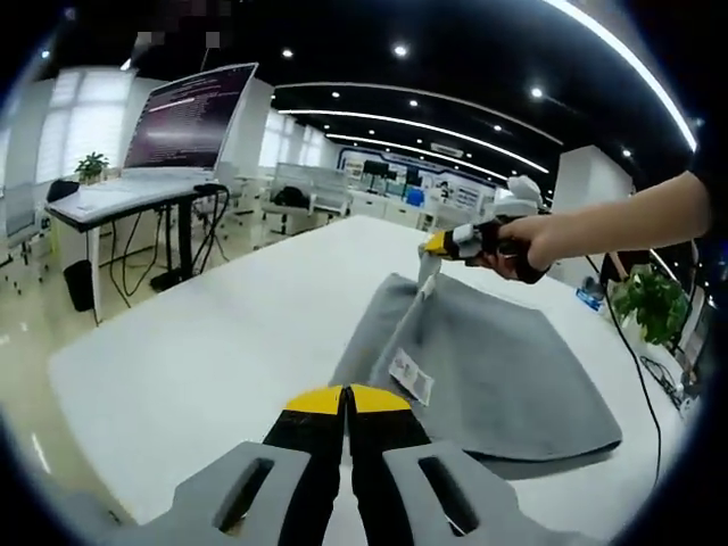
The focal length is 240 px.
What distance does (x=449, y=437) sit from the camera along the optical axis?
0.493ft

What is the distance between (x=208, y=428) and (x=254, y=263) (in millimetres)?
299

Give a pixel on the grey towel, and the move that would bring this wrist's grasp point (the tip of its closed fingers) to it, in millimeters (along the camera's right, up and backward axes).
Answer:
(501,364), offset (184, -60, -124)

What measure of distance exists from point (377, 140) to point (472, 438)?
19.814 feet

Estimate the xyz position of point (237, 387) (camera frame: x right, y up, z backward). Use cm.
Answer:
(-9.3, -8.7, -15.8)

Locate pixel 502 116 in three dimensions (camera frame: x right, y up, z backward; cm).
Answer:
(239.8, 262.9, -276.5)

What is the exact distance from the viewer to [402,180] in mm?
5378

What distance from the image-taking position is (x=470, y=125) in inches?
149.55

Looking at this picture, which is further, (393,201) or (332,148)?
(332,148)

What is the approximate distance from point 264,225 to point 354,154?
3180 millimetres

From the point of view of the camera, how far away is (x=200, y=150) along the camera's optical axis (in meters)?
0.32

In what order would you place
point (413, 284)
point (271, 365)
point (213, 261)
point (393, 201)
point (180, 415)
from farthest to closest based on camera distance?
point (393, 201) → point (213, 261) → point (413, 284) → point (271, 365) → point (180, 415)

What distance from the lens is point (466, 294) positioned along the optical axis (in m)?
0.45

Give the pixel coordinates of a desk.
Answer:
(114, 196)

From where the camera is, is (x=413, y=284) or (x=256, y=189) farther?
(x=256, y=189)

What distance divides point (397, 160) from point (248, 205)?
3.75 meters

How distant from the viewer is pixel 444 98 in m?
2.96

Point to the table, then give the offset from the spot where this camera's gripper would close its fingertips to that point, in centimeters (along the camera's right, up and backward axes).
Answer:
(205,353), offset (-13.3, -1.8, -5.4)

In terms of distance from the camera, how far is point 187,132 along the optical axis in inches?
12.36

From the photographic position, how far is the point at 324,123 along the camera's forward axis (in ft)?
16.94
